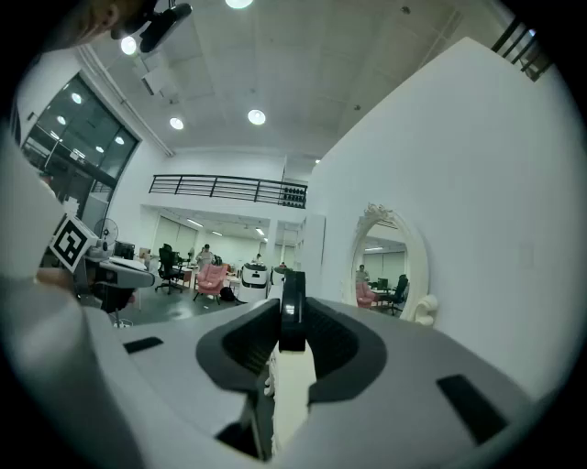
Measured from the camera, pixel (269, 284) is 312 centimeters away.
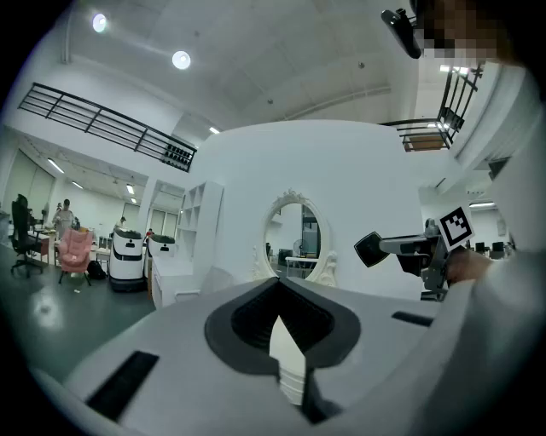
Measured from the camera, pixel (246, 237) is 119 centimeters away.
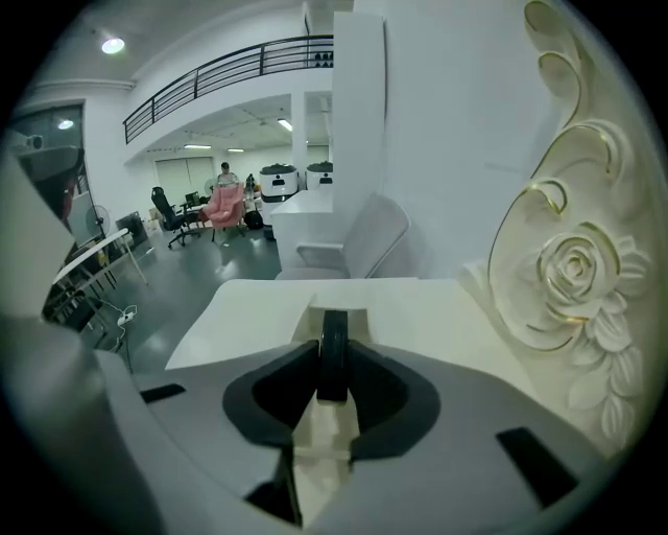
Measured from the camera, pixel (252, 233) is 259 centimeters away.
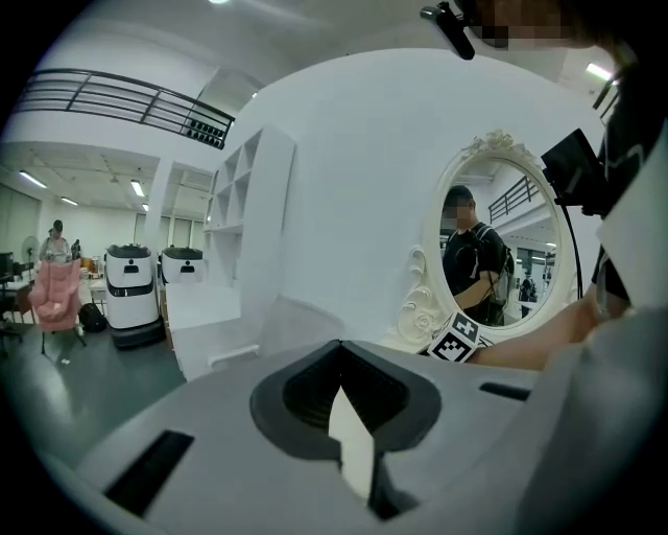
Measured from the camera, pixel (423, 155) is 50 centimeters away.
